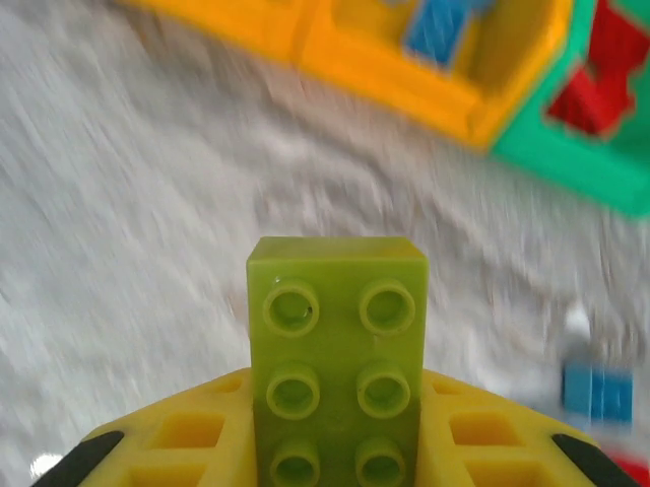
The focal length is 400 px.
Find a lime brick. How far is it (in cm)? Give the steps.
Location: (337, 304)
Endpoints: (252, 362), (421, 362)
Span in the image = 421 - 252 = 169 px
Physical span: about 2.9 cm
Depth = focal length * physical span / span in the image = 400 * 2.9 / 169 = 6.9 cm
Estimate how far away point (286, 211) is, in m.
0.230
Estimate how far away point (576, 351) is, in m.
0.261
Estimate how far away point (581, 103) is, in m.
0.248
